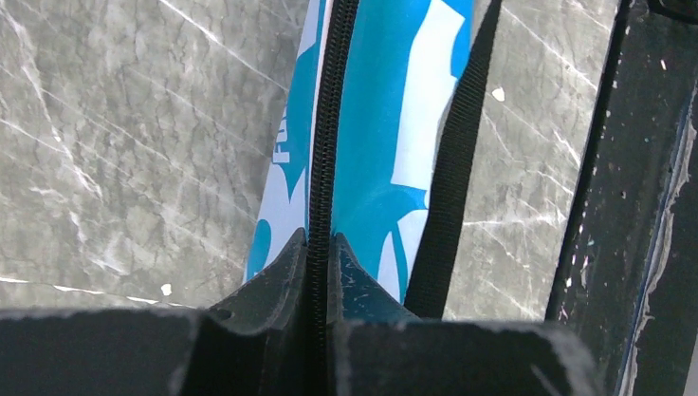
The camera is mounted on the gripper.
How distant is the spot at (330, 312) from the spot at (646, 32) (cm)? I'd say 33 cm.
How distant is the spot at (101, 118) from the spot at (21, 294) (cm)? I'd say 11 cm.
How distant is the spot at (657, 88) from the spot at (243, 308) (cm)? I'd say 34 cm.
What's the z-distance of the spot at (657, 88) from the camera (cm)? I'd estimate 29 cm.
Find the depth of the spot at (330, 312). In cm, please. About 8 cm.
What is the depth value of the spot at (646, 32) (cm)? Depth: 29 cm.
